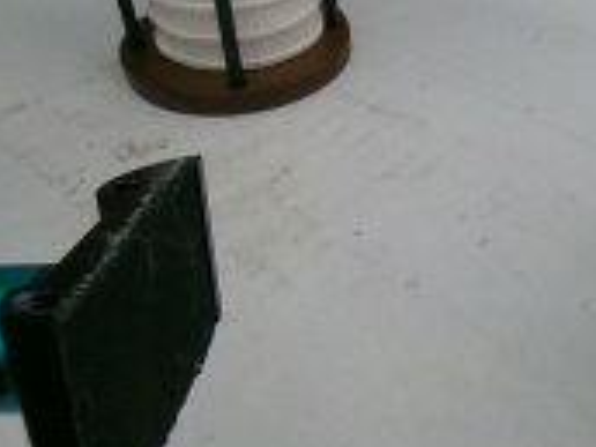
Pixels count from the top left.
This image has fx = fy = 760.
Tell me the distance between the spot at pixel <403, 105> and the spot at pixel <77, 330>. Use meters.
Answer: About 0.27 metres apart.
Is the spot at pixel <445, 140> nearer to the camera than the spot at pixel <77, 330>, or the other way round?
Answer: The spot at pixel <77, 330> is in front.
distance the spot at pixel <43, 150> and the spot at pixel <81, 434>
Use meters.
Answer: approx 0.27 metres
The spot at pixel <81, 434> — depth in meters?
Answer: I'd say 0.08 metres.
How far away from the viewer does the spot at pixel <43, 150> sit in meters?
Answer: Its depth is about 0.33 metres.
Looking at this photo, what's the depth of the spot at pixel <403, 105> in meters?
Answer: 0.33 metres from the camera.
What's the distance to the spot at pixel <552, 396> from the camera position in meters?
Answer: I'd estimate 0.21 metres.
I'm checking: the spot at pixel <594, 116> further than 0.2 metres from the camera?
Answer: yes
